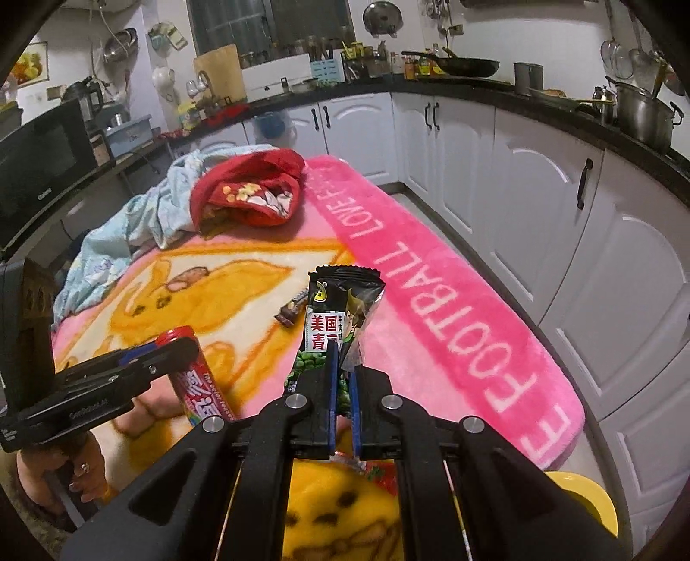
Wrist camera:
I'd like the distance from the camera to the red cloth bag near (249,190).
A: 24 centimeters B: 16 centimeters C: 36 centimeters
Answer:
C
Depth reading at the pale blue cloth near (142,215)?
A: 22 centimeters B: 11 centimeters C: 44 centimeters
Answer:
C
Pick the farther one: point (342,133) or point (278,294).
A: point (342,133) B: point (278,294)
Answer:
A
Quick one: depth of point (537,246)?
A: 62 centimeters B: 31 centimeters
Answer:
A
